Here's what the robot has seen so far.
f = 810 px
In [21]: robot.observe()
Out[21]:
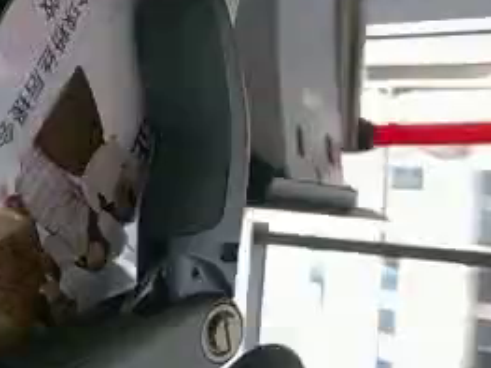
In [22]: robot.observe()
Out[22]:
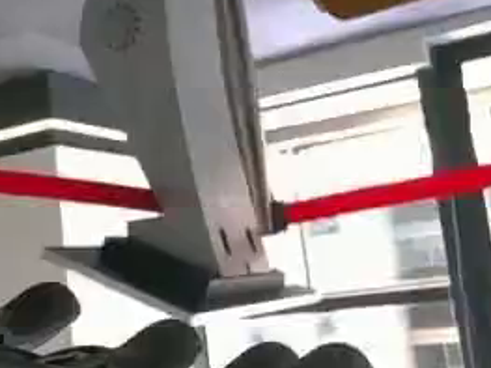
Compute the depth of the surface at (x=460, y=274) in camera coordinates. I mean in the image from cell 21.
3.6 metres

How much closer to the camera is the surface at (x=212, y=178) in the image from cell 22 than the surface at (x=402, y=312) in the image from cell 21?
2.3 metres

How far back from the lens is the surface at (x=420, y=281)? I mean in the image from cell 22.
3.7 metres

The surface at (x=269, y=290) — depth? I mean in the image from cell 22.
1.5 metres

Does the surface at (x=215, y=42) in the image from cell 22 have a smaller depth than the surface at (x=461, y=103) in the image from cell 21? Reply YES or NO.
YES

